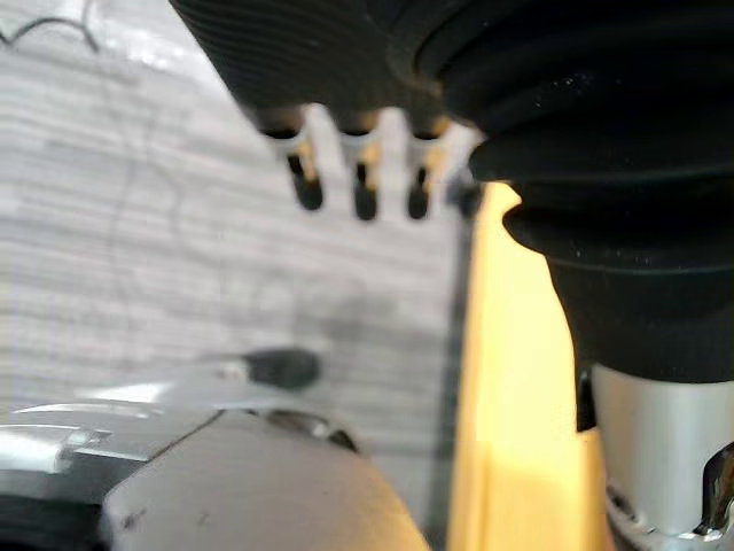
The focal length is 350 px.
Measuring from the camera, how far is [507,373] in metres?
0.424

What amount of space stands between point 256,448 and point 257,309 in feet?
1.412

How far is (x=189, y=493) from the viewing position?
108mm

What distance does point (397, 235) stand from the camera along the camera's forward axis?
25.14 inches

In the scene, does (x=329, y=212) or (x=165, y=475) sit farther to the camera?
(x=329, y=212)

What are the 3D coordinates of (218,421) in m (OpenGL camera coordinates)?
(-0.073, -0.062, -0.159)

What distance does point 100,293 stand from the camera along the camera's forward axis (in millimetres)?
481

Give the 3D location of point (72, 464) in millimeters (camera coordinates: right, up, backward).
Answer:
(-110, -64, -124)

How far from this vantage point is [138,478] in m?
0.110

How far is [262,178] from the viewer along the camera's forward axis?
590 mm

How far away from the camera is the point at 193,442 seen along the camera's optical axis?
135 millimetres

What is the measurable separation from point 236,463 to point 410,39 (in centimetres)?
13.8

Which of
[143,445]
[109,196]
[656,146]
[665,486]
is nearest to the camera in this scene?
[656,146]

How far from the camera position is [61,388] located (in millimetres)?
451

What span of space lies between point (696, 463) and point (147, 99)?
2.413ft

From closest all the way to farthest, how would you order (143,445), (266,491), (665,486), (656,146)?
(656,146) < (665,486) < (266,491) < (143,445)

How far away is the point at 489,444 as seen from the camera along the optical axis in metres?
0.402

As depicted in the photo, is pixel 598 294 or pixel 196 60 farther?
pixel 196 60

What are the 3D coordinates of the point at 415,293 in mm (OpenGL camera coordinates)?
(70, -13, -626)

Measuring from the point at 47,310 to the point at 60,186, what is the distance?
177mm

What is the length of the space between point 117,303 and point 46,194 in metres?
0.182

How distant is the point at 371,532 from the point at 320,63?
132mm

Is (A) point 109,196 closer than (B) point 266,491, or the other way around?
(B) point 266,491
